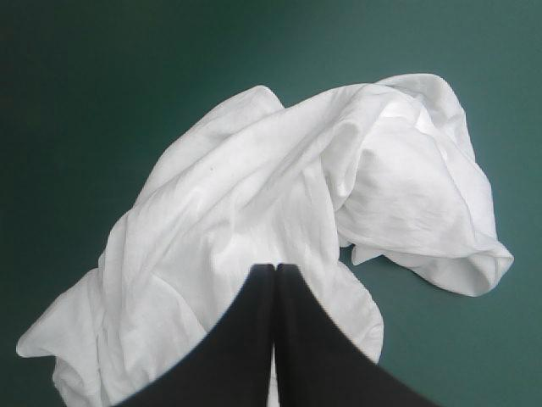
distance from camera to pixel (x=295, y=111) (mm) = 332
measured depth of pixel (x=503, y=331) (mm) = 321
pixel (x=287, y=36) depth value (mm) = 365
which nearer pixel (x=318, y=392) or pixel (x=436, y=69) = pixel (x=318, y=392)
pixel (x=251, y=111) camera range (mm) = 346
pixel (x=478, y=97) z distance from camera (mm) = 358
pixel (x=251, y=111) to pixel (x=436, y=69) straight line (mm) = 163
